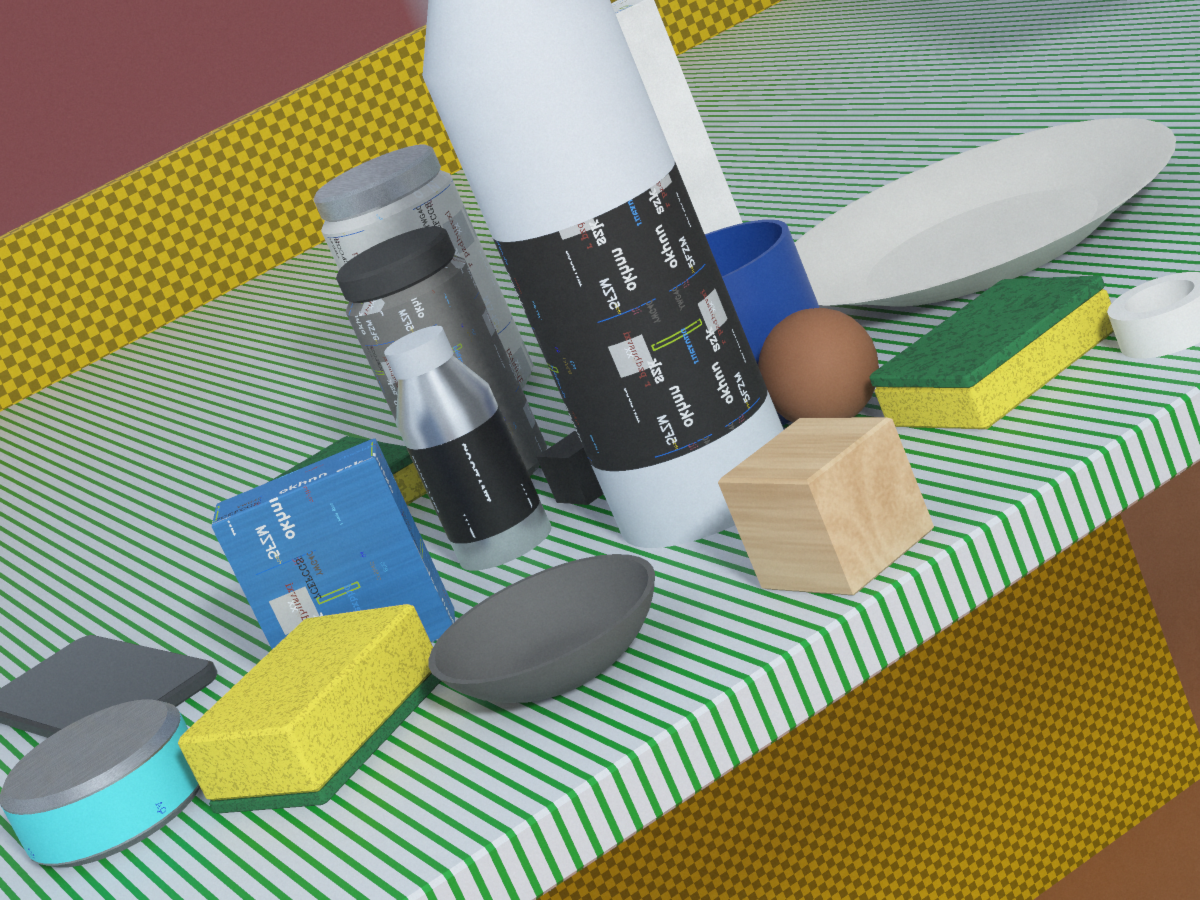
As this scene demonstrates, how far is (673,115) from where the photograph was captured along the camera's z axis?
1.354 m

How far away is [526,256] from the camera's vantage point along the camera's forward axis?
3.520ft

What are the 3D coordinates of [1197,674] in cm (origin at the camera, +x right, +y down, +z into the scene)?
(66.1, 24.8, 272.9)

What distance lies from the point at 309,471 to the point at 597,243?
0.558 ft

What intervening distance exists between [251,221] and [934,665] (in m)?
0.806

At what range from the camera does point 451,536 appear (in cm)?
118.2

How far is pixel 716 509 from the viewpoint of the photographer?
3.611ft

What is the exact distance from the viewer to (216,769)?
102.2 cm

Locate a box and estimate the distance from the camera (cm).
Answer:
[330, 545], 110.0 cm

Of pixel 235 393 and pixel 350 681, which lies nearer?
pixel 350 681

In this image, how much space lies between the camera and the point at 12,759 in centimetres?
119.6

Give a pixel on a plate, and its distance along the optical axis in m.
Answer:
(982, 214), 1.369 m

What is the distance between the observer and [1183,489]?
10.418 ft

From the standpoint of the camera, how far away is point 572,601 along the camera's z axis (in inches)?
41.85

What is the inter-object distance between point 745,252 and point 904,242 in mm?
158

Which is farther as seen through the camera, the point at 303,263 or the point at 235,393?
the point at 303,263

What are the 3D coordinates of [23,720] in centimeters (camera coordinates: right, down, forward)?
(-28.5, 13.4, 121.8)

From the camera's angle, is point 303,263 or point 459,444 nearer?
point 459,444

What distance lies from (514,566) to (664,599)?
128 mm
